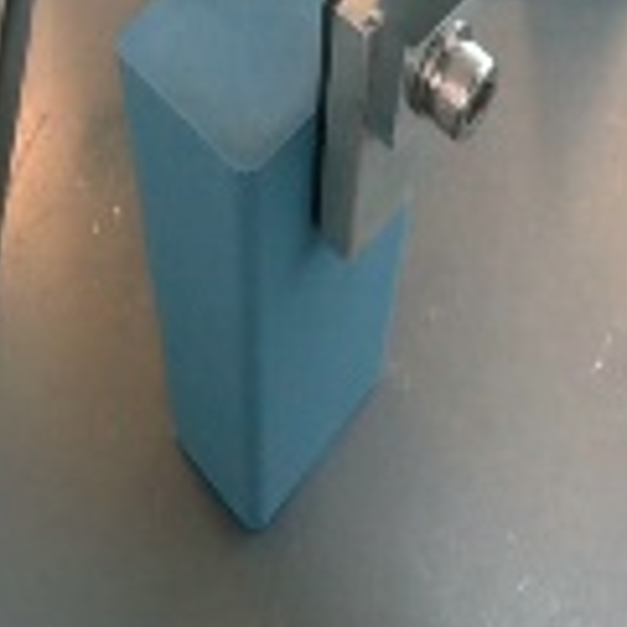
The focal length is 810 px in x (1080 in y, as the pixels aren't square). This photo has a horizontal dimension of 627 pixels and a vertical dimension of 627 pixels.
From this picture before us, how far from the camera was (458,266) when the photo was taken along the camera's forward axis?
236mm

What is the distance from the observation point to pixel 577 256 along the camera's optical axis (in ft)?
0.78

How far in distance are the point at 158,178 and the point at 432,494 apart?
0.317 feet

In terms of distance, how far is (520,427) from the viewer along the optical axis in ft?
0.70

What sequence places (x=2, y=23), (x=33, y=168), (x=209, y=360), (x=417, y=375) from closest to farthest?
(x=209, y=360)
(x=417, y=375)
(x=33, y=168)
(x=2, y=23)

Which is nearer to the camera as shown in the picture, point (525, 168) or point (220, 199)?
point (220, 199)

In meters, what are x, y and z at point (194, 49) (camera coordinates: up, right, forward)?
(0.034, -0.021, 0.138)

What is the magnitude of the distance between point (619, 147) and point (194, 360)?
14.9 cm

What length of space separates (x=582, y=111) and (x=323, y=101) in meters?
0.15

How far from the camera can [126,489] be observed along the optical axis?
0.20m

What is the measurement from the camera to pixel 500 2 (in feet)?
0.93

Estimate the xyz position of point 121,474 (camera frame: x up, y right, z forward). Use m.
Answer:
(-0.031, -0.049, 0.205)

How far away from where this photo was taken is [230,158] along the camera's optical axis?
0.13 metres

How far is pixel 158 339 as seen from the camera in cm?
22.2

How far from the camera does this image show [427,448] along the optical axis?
212mm

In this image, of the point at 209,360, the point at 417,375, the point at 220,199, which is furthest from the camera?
the point at 417,375

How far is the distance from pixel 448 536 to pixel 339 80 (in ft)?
0.34

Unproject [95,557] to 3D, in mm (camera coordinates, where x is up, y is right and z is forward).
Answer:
(-45, -53, 196)

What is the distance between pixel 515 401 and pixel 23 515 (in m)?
0.13

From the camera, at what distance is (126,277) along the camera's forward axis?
0.756 feet

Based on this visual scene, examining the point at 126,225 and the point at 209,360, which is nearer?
the point at 209,360

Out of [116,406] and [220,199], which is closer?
[220,199]

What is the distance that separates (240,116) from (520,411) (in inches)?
4.54
